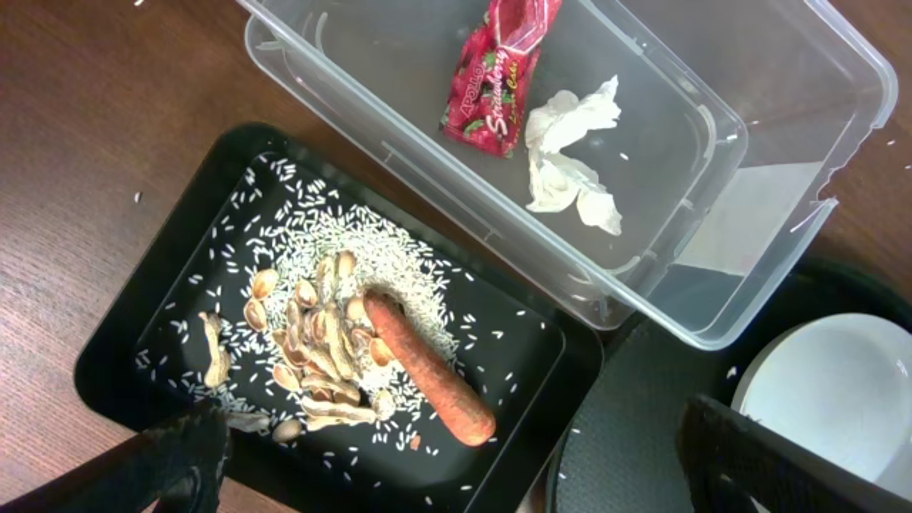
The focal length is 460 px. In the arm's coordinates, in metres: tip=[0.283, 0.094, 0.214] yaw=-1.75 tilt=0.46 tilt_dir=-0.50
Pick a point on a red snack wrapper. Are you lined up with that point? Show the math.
Red snack wrapper: at (492, 79)
Going straight down, the gripper lands at: (404, 299)
Error right in the picture ≈ 0.053 m
Error up in the picture ≈ 0.144 m
Picture right, in the arm's axes = (cos(yaw), sin(yaw)) = (cos(-1.75), sin(-1.75)) = (-0.178, -0.984)
Picture up, in the arm's axes = (-sin(yaw), cos(yaw)) = (0.984, -0.178)
Move = error right × picture right + error up × picture up = 0.053 × (-0.178, -0.984) + 0.144 × (0.984, -0.178) = (0.132, -0.078) m
New position = tip + move = (0.283, 0.094) + (0.132, -0.078) = (0.415, 0.016) m
Length of the move = √(0.132² + (-0.078)²) = 0.153 m
Lined up (within 0.02 m)? 0.153 ≥ 0.02, so no
